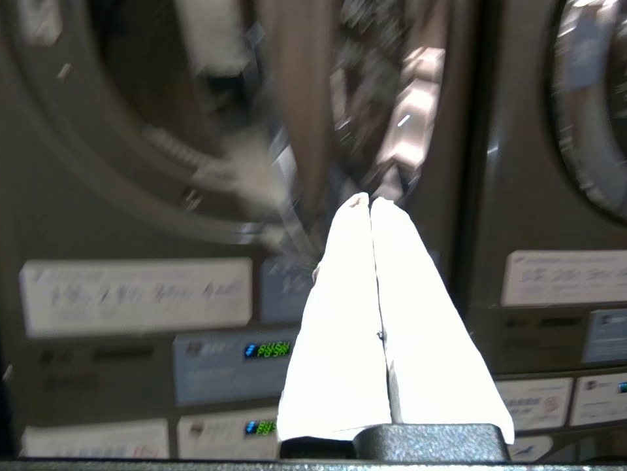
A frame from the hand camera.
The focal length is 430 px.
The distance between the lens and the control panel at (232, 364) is 62.8 centimeters.
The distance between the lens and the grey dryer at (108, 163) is 54.2 centimeters.
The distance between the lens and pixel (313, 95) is 55.6 centimeters.
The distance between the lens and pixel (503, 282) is 69.4 centimeters.
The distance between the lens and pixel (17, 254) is 55.2 centimeters.
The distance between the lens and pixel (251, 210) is 59.4 centimeters.
